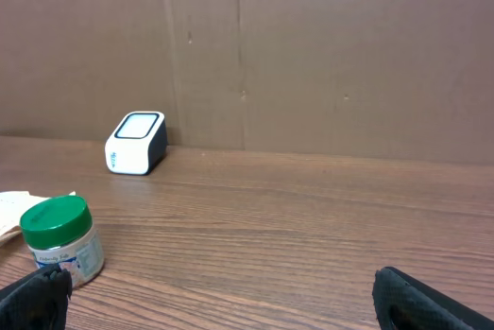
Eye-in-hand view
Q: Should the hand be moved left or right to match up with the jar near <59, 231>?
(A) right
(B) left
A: (B) left
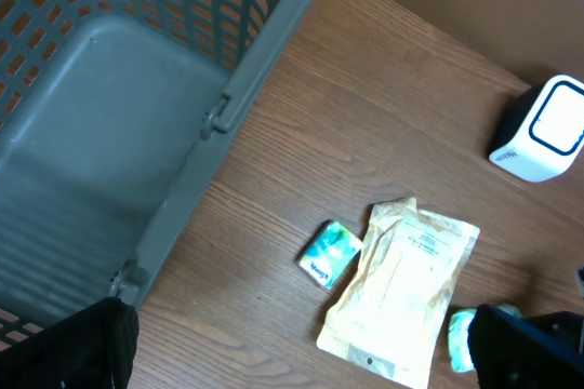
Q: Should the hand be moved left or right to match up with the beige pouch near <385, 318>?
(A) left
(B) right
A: (B) right
